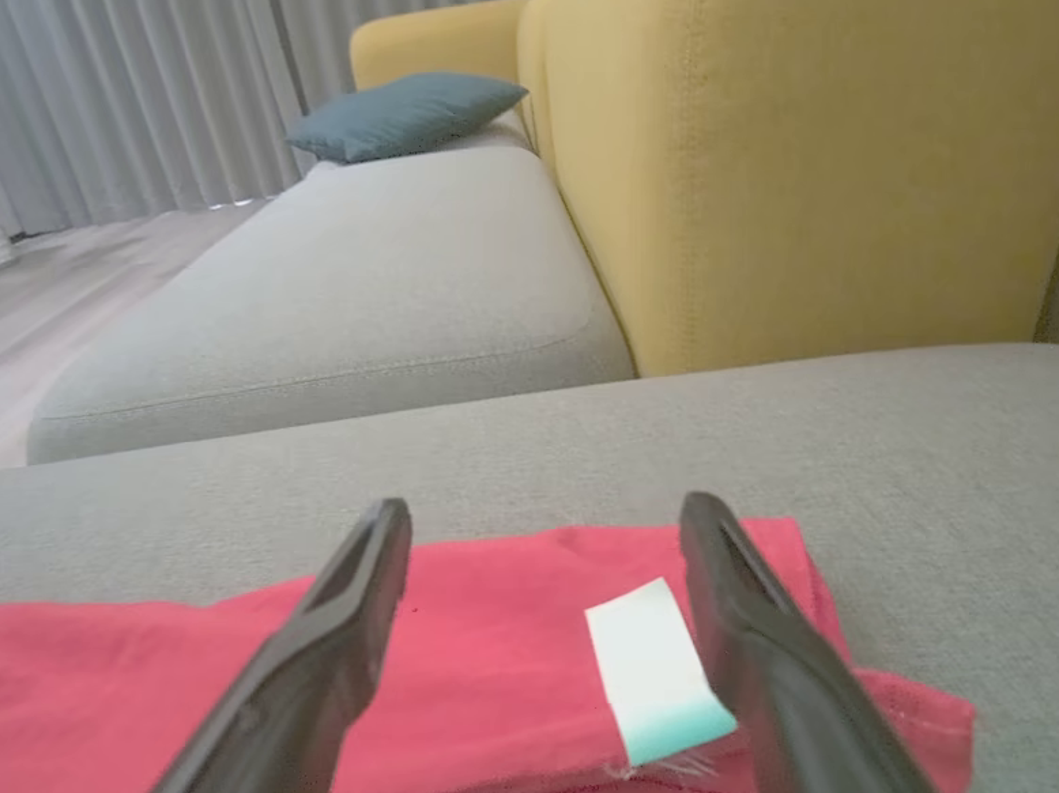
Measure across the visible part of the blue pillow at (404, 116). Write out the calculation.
True size ≈ 53.3 cm
Edge pixels: (302, 149), (513, 83)
Size in the image = √((513 - 302)² + (149 - 83)²) = 221 px
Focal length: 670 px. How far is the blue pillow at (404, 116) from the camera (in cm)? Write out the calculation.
Depth = focal length × true size / size in the image = 670 × 53.3 / 221 = 161.6 cm
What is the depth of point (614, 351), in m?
0.607
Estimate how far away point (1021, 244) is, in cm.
47.6
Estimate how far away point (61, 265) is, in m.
2.716
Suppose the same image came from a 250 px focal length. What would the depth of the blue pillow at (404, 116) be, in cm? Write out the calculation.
Depth = focal length × true size / size in the image = 250 × 53.3 / 221 = 60.3 cm
